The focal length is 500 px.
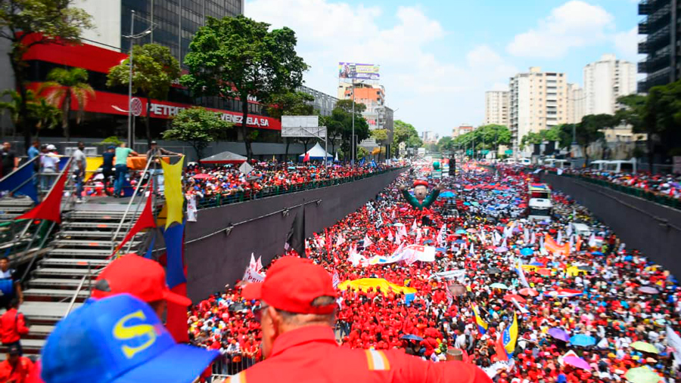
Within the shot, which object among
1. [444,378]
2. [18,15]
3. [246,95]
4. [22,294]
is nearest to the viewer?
[444,378]

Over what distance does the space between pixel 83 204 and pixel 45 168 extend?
2.25 metres

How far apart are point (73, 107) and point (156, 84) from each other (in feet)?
14.5

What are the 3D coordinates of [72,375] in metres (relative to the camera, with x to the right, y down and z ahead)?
(-0.97, 0.67, 1.82)

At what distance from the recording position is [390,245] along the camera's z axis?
2464cm

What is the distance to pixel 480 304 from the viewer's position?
1606 centimetres

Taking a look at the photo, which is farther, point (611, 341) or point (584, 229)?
point (584, 229)

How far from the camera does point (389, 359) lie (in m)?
2.18

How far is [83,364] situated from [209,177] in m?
20.6

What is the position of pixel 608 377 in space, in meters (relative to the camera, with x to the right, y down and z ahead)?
(6.08, 4.22, 11.37)

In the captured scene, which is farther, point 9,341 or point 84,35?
point 84,35

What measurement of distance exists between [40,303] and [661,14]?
58.3 m

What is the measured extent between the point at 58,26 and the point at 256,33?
2151cm

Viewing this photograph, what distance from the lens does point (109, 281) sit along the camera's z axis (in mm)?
2506

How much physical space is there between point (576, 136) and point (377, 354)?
264ft

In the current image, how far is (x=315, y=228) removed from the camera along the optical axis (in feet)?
105

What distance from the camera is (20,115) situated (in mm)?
21734

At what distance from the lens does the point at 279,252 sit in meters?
26.2

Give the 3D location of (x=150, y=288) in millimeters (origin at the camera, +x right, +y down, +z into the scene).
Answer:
(-952, 486, 2520)

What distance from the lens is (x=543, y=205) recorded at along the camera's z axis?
36906 millimetres

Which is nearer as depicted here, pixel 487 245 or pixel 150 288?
pixel 150 288

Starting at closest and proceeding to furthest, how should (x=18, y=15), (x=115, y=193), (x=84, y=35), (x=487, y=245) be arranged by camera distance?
(x=115, y=193), (x=18, y=15), (x=487, y=245), (x=84, y=35)

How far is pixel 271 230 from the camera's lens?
25.0m
